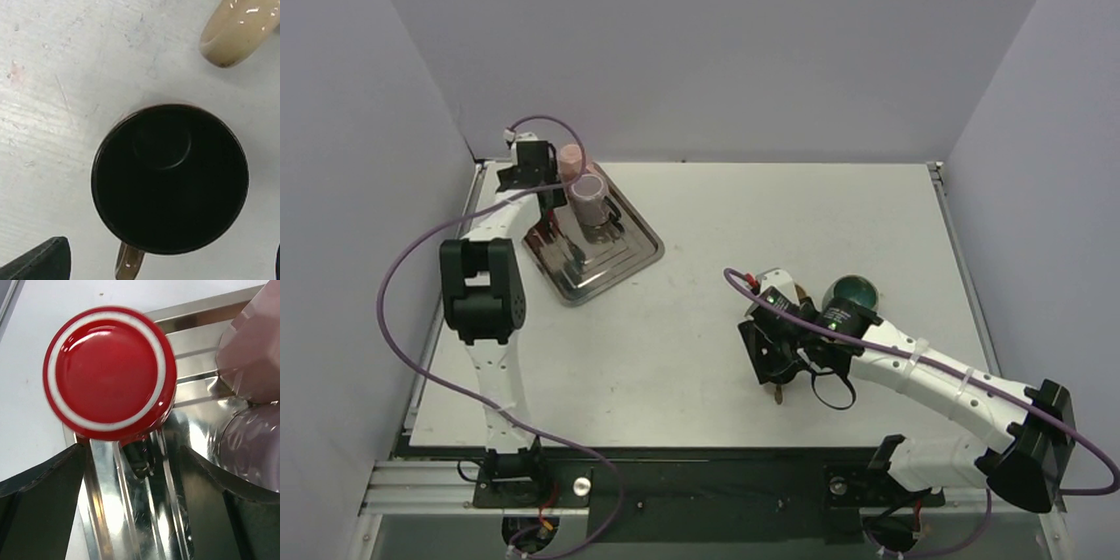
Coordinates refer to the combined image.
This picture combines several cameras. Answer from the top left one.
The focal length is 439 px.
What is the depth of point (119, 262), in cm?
21.1
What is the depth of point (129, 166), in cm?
24.9
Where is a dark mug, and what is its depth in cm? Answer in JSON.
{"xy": [170, 180], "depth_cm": 25.9}
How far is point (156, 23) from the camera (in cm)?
24.1
